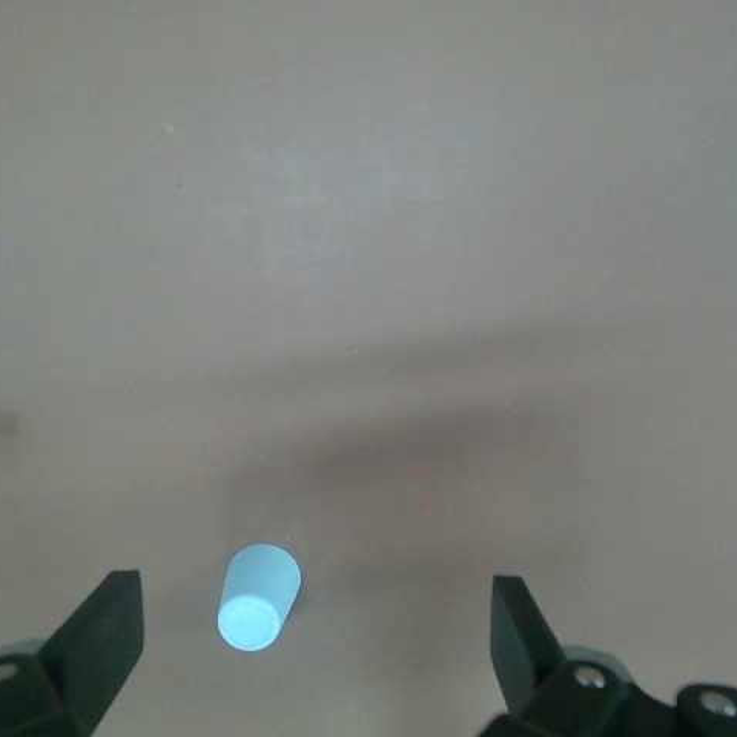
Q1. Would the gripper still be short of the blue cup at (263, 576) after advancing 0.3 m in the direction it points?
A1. yes

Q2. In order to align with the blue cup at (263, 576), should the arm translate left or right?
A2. Relative to the end effector, the blue cup at (263, 576) falls on the left.

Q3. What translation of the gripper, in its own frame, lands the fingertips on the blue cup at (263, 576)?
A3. The hand-frame displacement from the fingertips to the blue cup at (263, 576) is 0.079 m left, 0.181 m down and 0.383 m forward.

